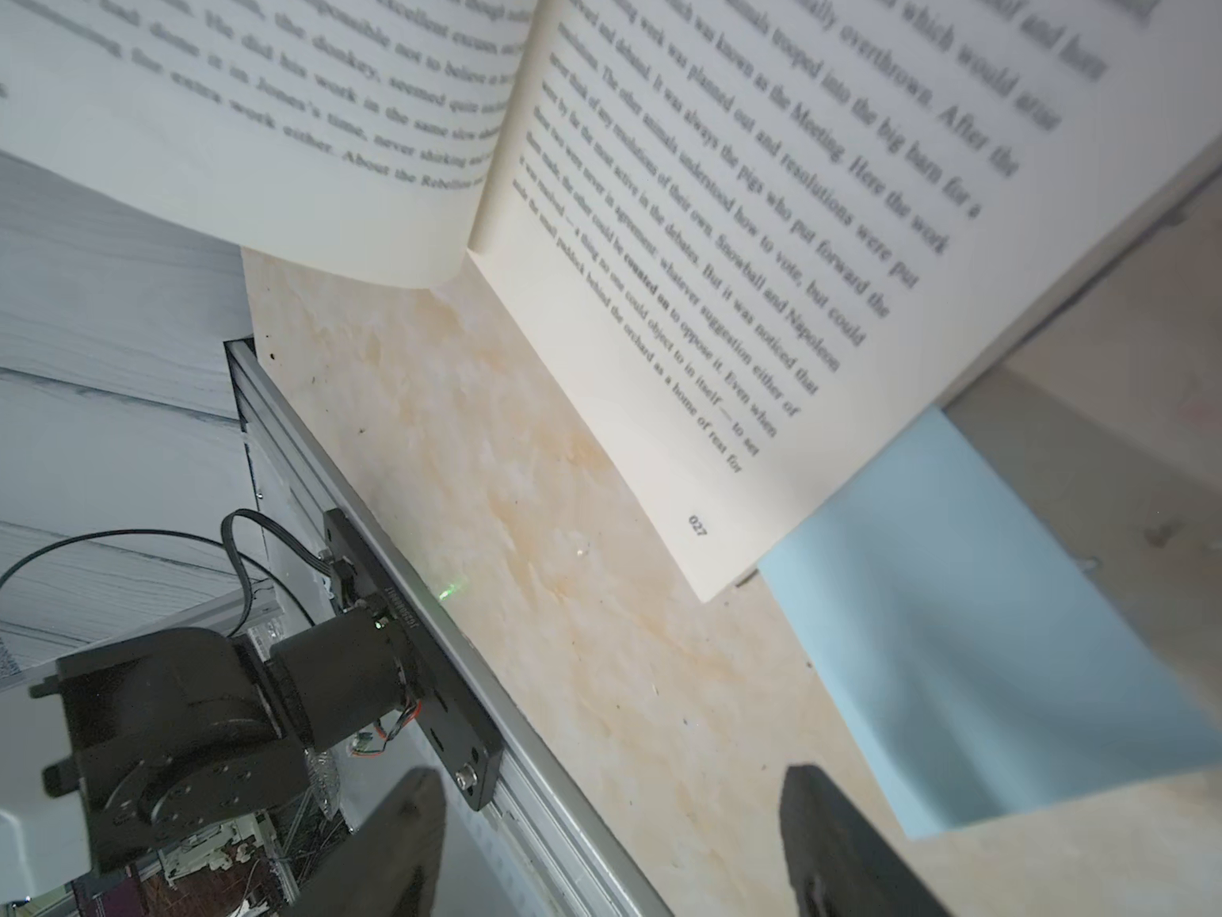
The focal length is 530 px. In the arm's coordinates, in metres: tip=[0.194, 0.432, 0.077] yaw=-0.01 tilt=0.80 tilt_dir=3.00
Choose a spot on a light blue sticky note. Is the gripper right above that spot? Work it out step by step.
Light blue sticky note: pixel (995, 623)
Going straight down, the gripper lands at: (786, 614)
Gap right in the picture ≈ 0.041 m
Gap up in the picture ≈ 0.025 m
Picture right, in the arm's axes = (cos(yaw), sin(yaw)) = (cos(-0.01), sin(-0.01)) = (1.000, -0.010)
Picture up, in the arm's axes = (-sin(yaw), cos(yaw)) = (0.010, 1.000)
Move = gap right × picture right + gap up × picture up = 0.041 × (1.000, -0.010) + 0.025 × (0.010, 1.000) = (0.041, 0.025) m
Goal = tip + move = (0.194, 0.432) + (0.041, 0.025) = (0.235, 0.457) m
Length of the move = √(0.041² + 0.025²) = 0.048 m
Lined up (within 0.02 m)? 0.048 ≥ 0.02, so no
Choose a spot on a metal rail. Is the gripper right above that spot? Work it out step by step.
Metal rail: pixel (391, 555)
Going straight down, the gripper lands at: (786, 614)
Gap right in the picture ≈ -0.248 m
Gap up in the picture ≈ -0.085 m (measured in the arm's xy plane; from this camera angle, the point appears above the landing spot)
Picture right, in the arm's axes = (cos(yaw), sin(yaw)) = (cos(-0.01), sin(-0.01)) = (1.000, -0.010)
Picture up, in the arm's axes = (-sin(yaw), cos(yaw)) = (0.010, 1.000)
Move = gap right × picture right + gap up × picture up = -0.248 × (1.000, -0.010) + (-0.085) × (0.010, 1.000) = (-0.249, -0.083) m
Goal = tip + move = (0.194, 0.432) + (-0.249, -0.083) = (-0.055, 0.349) m
Length of the move = √((-0.249)² + (-0.083)²) = 0.262 m
Lined up (within 0.02 m)? 0.262 ≥ 0.02, so no
